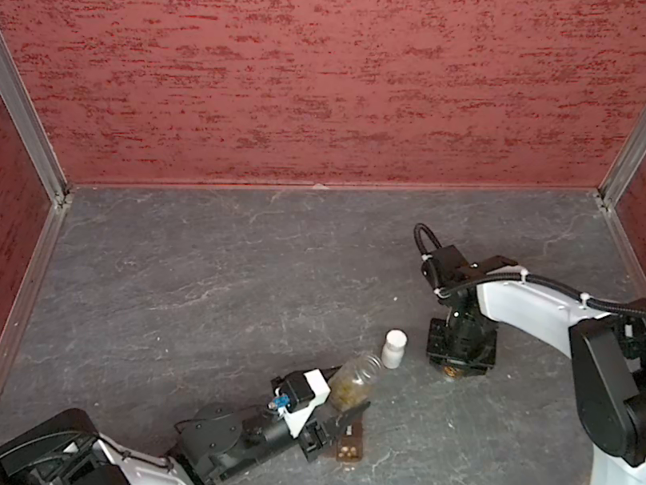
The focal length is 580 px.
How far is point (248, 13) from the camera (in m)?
0.957
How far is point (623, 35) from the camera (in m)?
0.989
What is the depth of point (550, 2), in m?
0.939
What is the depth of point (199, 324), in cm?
103.1
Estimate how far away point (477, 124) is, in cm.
113.5
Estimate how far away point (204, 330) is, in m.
1.026
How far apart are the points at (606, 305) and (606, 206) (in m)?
0.793
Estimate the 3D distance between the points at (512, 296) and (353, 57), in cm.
54.7
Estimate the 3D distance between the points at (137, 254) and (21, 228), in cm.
23.7
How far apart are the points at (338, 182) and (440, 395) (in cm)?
52.2
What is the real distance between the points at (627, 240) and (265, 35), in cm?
85.2
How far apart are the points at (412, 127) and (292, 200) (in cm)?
28.8
